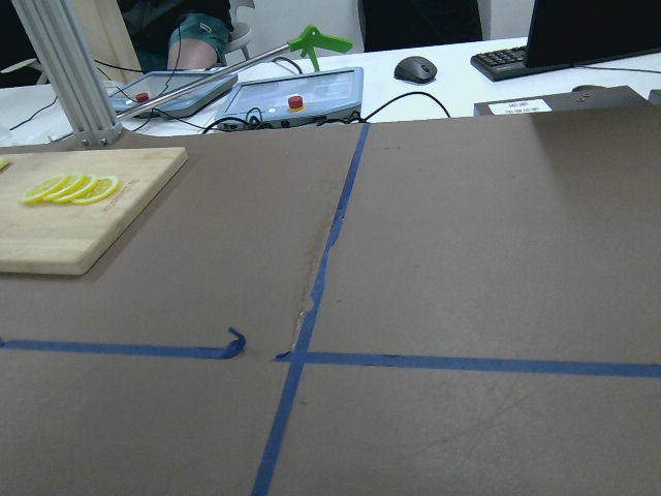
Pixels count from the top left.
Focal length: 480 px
What is the distance between the camera and pixel (x=463, y=133)?
Answer: Estimated at 59.0 cm.
Can you tell how far pixel (x=231, y=381) is from the camera?
Answer: 33.9 cm, roughly.
For this image, is the camera closer to pixel (x=389, y=373) or not, when compared with pixel (x=283, y=188)? Return a boolean.
Answer: true
Compare the depth of pixel (x=289, y=397) and pixel (x=381, y=175). Which is farther?
Answer: The farther one is pixel (x=381, y=175).
How far into the scene is pixel (x=410, y=188), counting from the camera?
Answer: Somewhere near 50.8 cm.
What distance is there between pixel (x=381, y=175) and pixel (x=463, y=133)?
Answer: My estimate is 13.2 cm.
What is the distance between pixel (x=410, y=188) and pixel (x=283, y=188), measured point to point?
Answer: About 14.4 cm.
